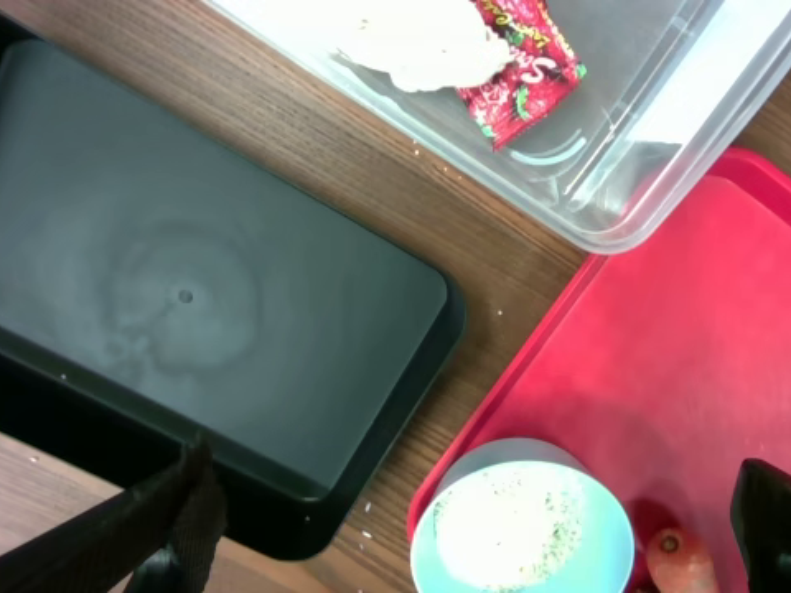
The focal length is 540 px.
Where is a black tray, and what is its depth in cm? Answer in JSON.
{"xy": [182, 307], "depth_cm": 29.3}
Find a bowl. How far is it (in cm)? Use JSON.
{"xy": [526, 463], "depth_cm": 28.3}
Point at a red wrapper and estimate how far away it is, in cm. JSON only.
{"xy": [514, 99], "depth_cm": 25.5}
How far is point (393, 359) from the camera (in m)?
0.304
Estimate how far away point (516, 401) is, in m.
0.314
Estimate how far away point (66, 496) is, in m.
0.320
